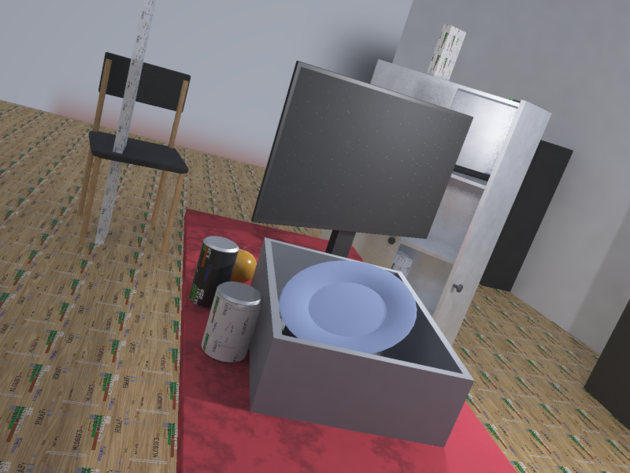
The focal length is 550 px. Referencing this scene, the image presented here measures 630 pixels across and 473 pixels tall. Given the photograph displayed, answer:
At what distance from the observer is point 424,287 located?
2.30 metres

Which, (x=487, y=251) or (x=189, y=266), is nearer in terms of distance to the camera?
(x=189, y=266)

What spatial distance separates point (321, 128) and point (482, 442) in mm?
684

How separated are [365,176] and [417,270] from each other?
1074 mm

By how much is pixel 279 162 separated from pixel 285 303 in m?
0.34

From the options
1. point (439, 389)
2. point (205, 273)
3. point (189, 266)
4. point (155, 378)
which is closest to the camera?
point (439, 389)

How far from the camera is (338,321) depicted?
0.94 m

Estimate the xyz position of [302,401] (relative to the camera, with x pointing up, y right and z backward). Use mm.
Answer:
(-231, -18, -773)

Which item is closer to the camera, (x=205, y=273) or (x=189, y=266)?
(x=205, y=273)

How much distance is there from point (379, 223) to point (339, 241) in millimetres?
116

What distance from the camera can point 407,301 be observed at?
97.2cm

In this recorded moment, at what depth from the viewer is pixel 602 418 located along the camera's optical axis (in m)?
2.54

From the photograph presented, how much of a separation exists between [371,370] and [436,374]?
3.78 inches

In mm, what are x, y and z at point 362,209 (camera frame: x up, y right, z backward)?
(66, 116, -1345)

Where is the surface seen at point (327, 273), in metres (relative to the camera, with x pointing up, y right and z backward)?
(-0.069, 0.023, -1.034)

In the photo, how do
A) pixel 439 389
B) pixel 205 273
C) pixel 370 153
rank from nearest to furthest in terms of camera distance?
pixel 439 389 → pixel 205 273 → pixel 370 153

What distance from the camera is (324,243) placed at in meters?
1.60

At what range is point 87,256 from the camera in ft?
8.17

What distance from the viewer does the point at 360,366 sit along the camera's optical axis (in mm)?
764

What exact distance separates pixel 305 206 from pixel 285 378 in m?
0.56

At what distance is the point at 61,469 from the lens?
1.36m

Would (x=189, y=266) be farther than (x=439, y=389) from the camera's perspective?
Yes

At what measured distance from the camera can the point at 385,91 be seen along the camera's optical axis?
1235 millimetres
